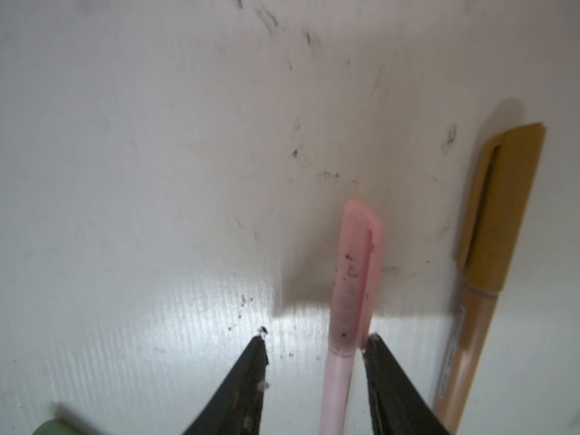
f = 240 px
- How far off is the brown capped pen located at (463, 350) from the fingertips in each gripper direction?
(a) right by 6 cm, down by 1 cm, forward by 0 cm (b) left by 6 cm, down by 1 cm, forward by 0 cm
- (a) right by 6 cm, down by 1 cm, forward by 0 cm
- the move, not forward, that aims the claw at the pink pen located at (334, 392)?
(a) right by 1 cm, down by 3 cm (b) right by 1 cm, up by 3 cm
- (a) right by 1 cm, down by 3 cm
